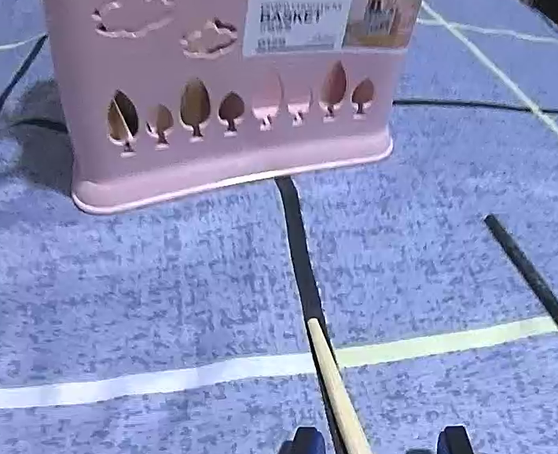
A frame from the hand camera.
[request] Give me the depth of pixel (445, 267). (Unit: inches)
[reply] From the viewpoint of this photo, pixel (445, 267) is 6.7 in away.
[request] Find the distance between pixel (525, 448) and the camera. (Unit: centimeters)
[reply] From the lens, pixel (525, 448) is about 11.8 cm away.
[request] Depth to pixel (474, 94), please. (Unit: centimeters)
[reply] In camera coordinates, pixel (474, 94) has a depth of 27.6 cm.
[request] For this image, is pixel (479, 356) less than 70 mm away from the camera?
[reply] nope
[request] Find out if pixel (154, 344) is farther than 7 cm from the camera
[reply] yep
